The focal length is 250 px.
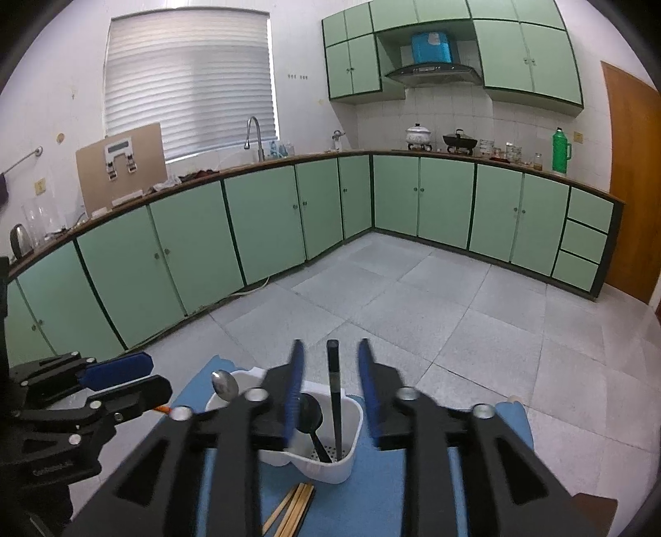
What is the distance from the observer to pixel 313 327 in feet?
4.217

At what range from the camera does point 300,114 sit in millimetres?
2023

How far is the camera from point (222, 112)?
1.533 metres

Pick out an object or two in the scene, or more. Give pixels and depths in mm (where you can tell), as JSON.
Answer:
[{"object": "black chopstick", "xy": [334, 405]}, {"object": "black spoon", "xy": [310, 417], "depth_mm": 223}]

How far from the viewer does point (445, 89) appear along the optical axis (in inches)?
67.31

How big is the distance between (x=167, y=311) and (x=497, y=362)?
1.723 m

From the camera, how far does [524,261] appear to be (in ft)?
4.861

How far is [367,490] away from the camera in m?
0.223

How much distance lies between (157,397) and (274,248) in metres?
1.580

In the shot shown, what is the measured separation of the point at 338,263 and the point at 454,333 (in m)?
1.022

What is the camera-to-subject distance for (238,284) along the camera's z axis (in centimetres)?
154.6

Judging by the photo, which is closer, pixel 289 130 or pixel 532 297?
pixel 532 297

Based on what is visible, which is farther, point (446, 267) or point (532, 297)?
point (446, 267)

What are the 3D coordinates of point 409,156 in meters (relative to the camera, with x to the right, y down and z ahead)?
(0.652, -1.015, 1.820)

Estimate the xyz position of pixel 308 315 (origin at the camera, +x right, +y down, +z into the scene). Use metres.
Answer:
(-0.112, 0.189, 1.373)

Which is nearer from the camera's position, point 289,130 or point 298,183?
point 298,183

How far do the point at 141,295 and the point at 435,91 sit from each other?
287.9 centimetres

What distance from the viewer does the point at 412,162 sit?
1.831m
